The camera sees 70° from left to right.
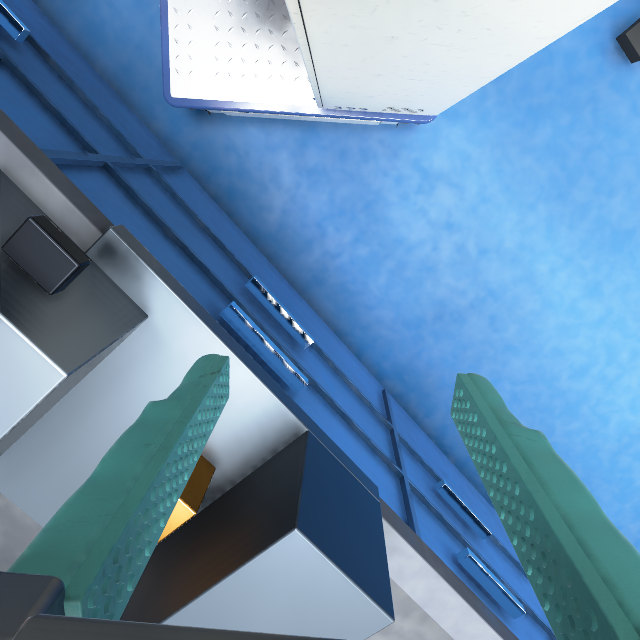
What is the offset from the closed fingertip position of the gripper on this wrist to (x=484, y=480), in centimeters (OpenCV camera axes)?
(3.9, 2.2, -3.8)

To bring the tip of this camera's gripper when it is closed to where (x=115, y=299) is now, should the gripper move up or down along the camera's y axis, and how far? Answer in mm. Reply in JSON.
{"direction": "up", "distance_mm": 39}

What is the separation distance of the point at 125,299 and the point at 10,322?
0.361 feet

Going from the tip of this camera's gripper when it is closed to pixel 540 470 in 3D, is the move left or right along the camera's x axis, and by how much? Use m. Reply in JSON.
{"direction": "right", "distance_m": 0.044}

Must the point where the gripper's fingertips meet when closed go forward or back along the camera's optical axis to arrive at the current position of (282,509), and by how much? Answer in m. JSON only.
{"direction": "forward", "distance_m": 0.150}

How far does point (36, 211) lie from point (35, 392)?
153 millimetres

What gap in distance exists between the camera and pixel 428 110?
872mm

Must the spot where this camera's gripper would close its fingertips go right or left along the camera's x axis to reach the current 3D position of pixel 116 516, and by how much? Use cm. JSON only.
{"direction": "left", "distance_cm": 4.6}

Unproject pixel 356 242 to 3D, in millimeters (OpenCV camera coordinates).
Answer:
(98, -207, 1224)

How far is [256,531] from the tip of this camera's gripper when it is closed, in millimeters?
202

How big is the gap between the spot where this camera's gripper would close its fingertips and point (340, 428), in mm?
701

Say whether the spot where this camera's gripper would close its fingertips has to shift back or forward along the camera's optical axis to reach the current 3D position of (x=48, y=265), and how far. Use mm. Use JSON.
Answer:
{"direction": "forward", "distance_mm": 111}

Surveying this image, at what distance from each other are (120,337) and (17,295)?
0.071 m

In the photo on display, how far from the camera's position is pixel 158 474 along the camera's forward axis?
99 millimetres

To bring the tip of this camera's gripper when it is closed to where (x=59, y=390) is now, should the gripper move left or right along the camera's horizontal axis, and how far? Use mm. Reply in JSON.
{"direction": "left", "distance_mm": 177}

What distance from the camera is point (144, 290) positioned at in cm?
36.6

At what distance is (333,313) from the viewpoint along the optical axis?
1285 mm

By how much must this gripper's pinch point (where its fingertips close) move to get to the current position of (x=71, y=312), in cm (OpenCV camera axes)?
(-17.0, -2.9, 13.2)

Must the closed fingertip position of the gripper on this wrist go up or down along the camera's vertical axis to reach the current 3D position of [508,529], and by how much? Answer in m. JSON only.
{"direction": "down", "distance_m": 0.027}

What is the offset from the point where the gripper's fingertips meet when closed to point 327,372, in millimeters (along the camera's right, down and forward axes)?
(9, 92, 840)
